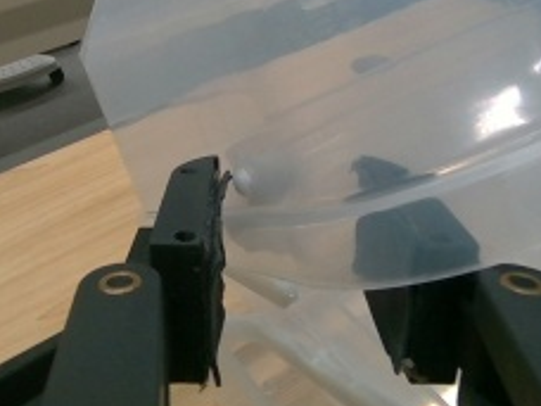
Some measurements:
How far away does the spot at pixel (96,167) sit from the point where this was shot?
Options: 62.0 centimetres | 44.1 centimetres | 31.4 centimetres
44.1 centimetres
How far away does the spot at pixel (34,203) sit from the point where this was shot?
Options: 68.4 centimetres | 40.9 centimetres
40.9 centimetres
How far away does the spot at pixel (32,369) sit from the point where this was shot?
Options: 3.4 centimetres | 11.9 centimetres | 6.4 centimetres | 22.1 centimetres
6.4 centimetres
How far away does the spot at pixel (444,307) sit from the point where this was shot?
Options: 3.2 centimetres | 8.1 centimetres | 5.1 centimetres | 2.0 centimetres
8.1 centimetres
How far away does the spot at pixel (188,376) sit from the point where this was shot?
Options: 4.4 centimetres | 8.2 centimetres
8.2 centimetres
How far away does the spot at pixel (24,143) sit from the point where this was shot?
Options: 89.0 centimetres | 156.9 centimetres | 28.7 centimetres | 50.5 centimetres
156.9 centimetres
